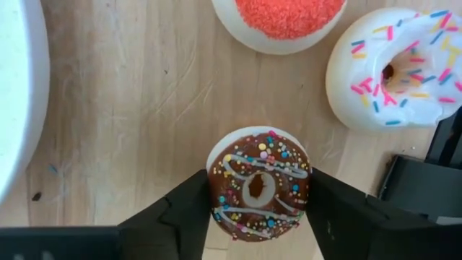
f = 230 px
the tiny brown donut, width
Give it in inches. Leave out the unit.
1.5
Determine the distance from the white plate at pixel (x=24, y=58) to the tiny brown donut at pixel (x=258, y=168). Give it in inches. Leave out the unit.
3.4
